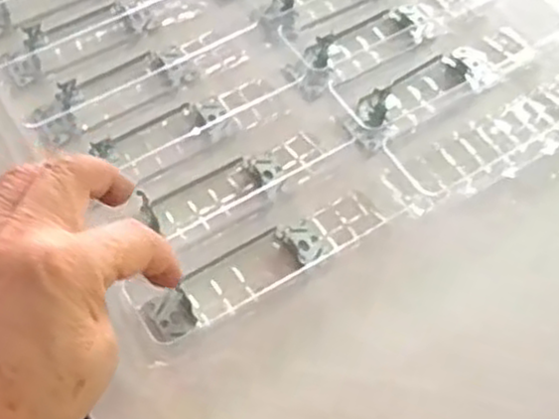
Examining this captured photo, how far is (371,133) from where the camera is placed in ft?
1.50

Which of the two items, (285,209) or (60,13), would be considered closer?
(285,209)

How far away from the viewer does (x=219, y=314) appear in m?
0.40

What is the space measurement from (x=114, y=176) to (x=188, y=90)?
5.54 inches

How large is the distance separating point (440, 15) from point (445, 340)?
23.2cm

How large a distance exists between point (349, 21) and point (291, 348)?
235 millimetres

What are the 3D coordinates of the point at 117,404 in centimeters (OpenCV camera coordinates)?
(-8.1, 9.7, 36.8)

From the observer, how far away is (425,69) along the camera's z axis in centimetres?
49.7

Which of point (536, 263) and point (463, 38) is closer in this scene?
point (536, 263)

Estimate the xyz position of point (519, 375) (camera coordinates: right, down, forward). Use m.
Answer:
(0.123, 0.086, 0.400)

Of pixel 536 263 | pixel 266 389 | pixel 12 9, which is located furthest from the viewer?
pixel 12 9

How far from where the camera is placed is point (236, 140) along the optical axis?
458 mm

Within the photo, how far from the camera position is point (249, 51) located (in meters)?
0.49

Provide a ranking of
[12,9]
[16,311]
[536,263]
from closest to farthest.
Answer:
[16,311], [536,263], [12,9]

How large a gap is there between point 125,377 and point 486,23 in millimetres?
336

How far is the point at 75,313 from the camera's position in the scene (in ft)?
0.90

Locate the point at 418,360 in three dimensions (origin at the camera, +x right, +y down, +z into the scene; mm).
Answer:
(72, 79, 399)

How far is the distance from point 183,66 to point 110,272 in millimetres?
224

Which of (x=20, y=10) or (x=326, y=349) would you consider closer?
(x=326, y=349)

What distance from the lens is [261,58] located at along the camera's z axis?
19.34 inches

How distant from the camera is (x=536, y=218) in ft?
1.46

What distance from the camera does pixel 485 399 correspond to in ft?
1.28

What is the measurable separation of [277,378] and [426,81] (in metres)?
0.22
